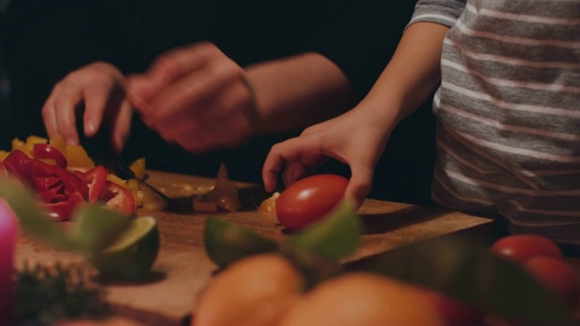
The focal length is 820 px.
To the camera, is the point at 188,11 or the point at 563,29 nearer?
the point at 563,29

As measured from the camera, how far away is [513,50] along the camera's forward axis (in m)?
1.13

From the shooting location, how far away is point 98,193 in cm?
115

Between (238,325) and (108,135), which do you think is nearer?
(238,325)

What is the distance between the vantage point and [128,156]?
177 centimetres

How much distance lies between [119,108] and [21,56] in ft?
1.65

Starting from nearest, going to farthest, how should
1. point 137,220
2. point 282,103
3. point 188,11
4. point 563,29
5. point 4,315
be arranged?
1. point 4,315
2. point 137,220
3. point 563,29
4. point 282,103
5. point 188,11

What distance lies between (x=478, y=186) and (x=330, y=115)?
1.06 feet

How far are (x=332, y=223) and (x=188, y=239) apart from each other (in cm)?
51

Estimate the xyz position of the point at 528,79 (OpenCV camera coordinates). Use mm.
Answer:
(330, -116, 1129)

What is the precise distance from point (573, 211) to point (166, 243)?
0.59m

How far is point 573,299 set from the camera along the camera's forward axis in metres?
0.64

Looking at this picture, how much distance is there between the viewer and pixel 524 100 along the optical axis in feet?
3.73

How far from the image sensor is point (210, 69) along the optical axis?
1.11m

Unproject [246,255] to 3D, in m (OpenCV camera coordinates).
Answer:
(-0.03, 0.07, 0.64)

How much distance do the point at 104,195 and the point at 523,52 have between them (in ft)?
2.03

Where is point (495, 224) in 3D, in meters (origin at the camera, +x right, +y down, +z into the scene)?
(0.31, 0.09, 1.21)

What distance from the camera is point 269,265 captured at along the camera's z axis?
1.73 ft

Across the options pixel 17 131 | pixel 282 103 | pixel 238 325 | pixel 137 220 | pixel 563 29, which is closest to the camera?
pixel 238 325

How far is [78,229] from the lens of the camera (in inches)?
24.3

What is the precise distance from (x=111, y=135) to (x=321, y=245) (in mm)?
874

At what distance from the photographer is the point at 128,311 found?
27.9 inches
